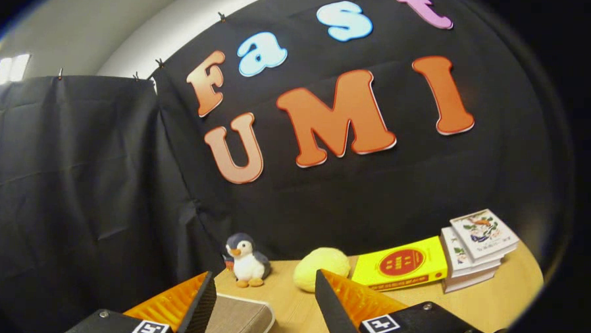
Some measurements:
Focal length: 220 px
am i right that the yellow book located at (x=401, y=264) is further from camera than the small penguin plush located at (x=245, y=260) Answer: no
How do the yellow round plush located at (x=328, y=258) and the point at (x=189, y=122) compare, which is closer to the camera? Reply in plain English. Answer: In the depth comparison of the yellow round plush located at (x=328, y=258) and the point at (x=189, y=122), the closer one is the yellow round plush located at (x=328, y=258).
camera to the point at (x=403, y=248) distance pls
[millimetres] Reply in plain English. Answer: The distance from the camera to the point at (x=403, y=248) is 529mm.
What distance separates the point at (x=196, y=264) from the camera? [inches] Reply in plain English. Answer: The camera is separated from the point at (x=196, y=264) by 39.6in.
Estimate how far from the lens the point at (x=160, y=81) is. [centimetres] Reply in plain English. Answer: In this image, the depth of the point at (x=160, y=81) is roughly 124.3cm.
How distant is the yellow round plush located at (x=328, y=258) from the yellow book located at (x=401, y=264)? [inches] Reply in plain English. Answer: The yellow book located at (x=401, y=264) and the yellow round plush located at (x=328, y=258) are 8.4in apart.
